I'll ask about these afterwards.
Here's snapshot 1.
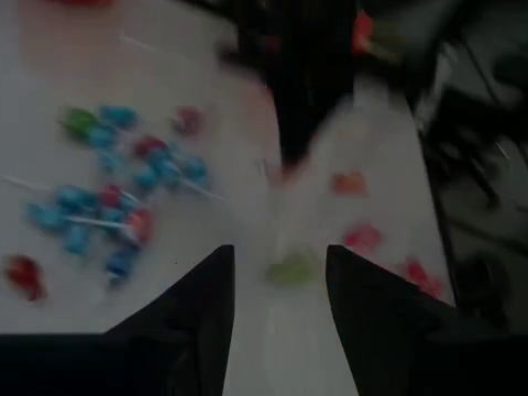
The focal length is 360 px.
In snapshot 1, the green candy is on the left.
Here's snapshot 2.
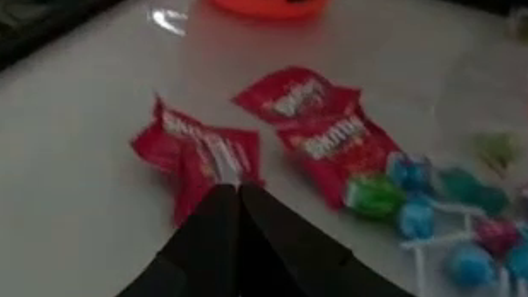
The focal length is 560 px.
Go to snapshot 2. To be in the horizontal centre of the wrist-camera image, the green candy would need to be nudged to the left.
